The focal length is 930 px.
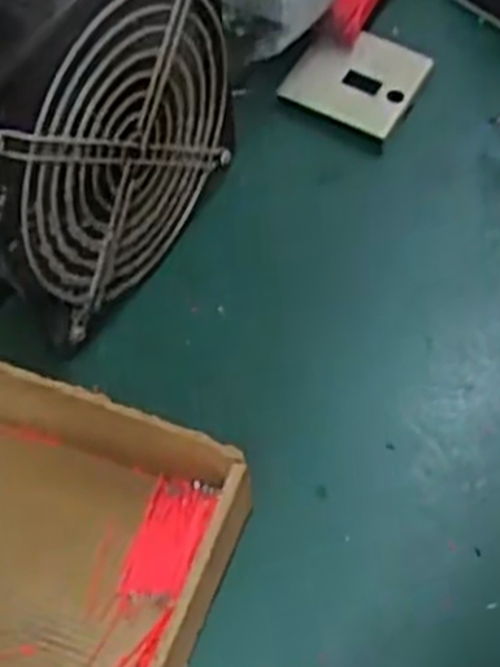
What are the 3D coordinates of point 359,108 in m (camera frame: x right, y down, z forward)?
(0.059, -0.118, 0.514)

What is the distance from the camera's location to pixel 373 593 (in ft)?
1.255

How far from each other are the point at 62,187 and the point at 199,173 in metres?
0.102

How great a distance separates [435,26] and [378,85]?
0.061 meters

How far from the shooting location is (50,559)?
0.399m

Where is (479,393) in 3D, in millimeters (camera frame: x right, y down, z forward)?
(108, 28, 430)

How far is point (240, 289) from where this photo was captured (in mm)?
468

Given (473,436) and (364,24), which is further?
(364,24)

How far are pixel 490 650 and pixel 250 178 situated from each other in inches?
10.55

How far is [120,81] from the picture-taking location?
1.258ft

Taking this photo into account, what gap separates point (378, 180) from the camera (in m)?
0.500

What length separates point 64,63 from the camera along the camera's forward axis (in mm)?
344

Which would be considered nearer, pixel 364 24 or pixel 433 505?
pixel 433 505

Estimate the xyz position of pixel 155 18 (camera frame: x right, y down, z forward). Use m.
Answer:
(-0.035, -0.118, 0.384)

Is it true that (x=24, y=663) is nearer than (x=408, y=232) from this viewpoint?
Yes

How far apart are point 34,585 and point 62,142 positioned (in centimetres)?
17.9

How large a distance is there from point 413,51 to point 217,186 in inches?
5.58

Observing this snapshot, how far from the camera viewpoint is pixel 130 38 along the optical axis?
1.232 feet

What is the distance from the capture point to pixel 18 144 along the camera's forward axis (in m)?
0.348

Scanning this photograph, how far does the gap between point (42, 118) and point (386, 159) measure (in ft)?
0.704

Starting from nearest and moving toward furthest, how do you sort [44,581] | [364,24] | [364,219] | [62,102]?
[62,102] → [44,581] → [364,219] → [364,24]

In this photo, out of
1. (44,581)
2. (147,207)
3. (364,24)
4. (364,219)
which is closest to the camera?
(44,581)

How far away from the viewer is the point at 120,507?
408 mm
